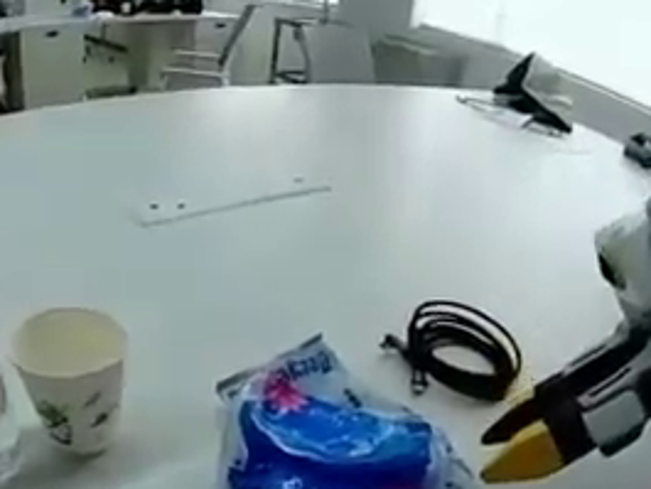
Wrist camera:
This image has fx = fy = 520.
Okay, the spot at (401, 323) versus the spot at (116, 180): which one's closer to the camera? The spot at (401, 323)
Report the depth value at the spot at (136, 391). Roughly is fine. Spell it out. Three hundred fifty-four millimetres
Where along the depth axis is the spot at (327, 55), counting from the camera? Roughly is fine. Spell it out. One thousand seven hundred sixty-five millimetres
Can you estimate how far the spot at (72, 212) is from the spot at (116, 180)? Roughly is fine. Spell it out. One hundred seven millimetres
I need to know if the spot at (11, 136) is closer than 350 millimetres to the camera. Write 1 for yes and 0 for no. 0
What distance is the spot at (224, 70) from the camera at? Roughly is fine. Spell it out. Two thousand four hundred ninety millimetres
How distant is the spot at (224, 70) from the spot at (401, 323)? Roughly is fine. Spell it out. Two thousand two hundred eighty-eight millimetres
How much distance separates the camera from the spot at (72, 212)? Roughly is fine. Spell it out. Five hundred seventy-seven millimetres
